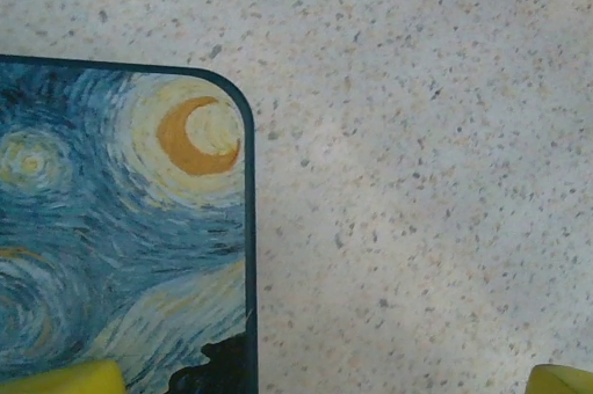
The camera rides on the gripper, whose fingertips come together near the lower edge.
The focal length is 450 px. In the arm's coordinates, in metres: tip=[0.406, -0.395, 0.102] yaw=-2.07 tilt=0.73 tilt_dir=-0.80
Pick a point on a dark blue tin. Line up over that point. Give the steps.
Dark blue tin: at (85, 245)
Spot straight below the gripper: (266, 356)
Gap right in the image ~ -0.051 m
Gap up in the image ~ 0.029 m
Image right, in the arm's axes = (cos(yaw), sin(yaw)) = (cos(-2.07), sin(-2.07)) = (-0.479, -0.878)
Image up, in the arm's axes = (-sin(yaw), cos(yaw)) = (0.878, -0.479)
Move = gap right * image right + gap up * image up = -0.051 * (-0.479, -0.878) + 0.029 * (0.878, -0.479) = (0.050, 0.031) m
Target = tip + move = (0.406, -0.395) + (0.050, 0.031) = (0.456, -0.364) m
Length of the move = sqrt(0.050**2 + 0.031**2) = 0.059 m
Already lined up (within 0.02 m)? 0.059 >= 0.02, so no
